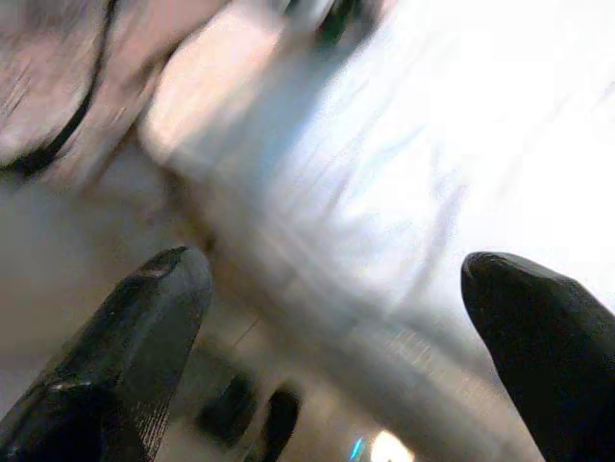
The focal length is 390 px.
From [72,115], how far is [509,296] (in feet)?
1.134

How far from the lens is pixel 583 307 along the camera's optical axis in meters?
0.069

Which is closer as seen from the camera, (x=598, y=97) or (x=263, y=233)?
(x=598, y=97)

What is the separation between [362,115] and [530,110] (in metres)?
0.108

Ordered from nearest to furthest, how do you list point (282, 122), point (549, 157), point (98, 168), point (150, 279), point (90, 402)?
1. point (90, 402)
2. point (150, 279)
3. point (549, 157)
4. point (282, 122)
5. point (98, 168)

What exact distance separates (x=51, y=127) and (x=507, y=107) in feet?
1.099

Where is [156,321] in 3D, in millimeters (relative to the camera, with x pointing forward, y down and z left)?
(69, 17, 27)

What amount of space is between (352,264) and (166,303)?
21.2cm

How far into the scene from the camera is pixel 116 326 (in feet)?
0.214

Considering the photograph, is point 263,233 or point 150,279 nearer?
point 150,279

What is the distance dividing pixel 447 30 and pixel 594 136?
13.2 cm

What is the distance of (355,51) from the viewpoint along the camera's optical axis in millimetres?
302

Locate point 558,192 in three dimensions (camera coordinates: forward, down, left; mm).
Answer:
(221, -19, -144)

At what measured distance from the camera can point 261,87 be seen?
0.315m

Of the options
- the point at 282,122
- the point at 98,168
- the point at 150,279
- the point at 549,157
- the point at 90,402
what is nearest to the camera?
the point at 90,402

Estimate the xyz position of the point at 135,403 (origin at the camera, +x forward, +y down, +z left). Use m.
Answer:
(0.063, 0.029, 0.028)

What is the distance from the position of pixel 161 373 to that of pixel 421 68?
27.6cm

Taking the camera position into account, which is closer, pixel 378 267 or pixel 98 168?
pixel 378 267

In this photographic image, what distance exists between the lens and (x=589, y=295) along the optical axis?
0.239ft

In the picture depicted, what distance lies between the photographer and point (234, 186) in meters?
0.347

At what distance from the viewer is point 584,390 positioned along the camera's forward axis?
0.063 m

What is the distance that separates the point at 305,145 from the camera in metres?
0.292

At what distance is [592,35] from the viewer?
0.263 metres
